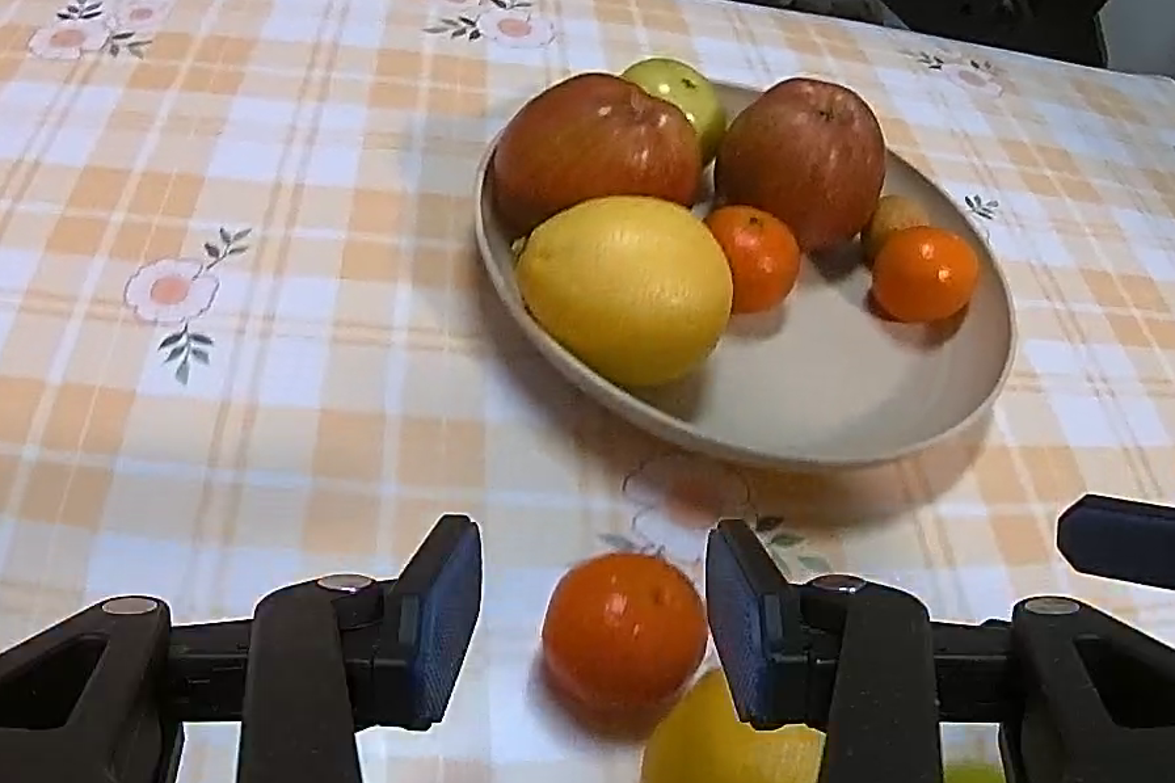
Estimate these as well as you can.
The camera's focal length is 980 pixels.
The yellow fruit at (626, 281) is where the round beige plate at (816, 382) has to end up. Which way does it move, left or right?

left

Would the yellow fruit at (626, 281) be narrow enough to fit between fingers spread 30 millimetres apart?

no

